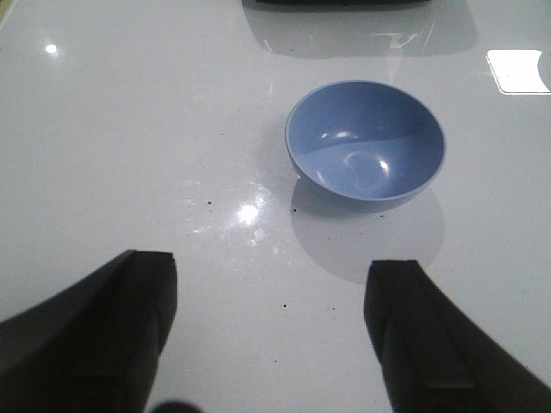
Which has the larger depth value, point (483, 58) or point (377, 322)?
Point (483, 58).
Which has the larger depth value, point (204, 138) or point (414, 56)?
Point (414, 56).
Which has the larger depth value, point (256, 98) or point (294, 158)?
Point (256, 98).
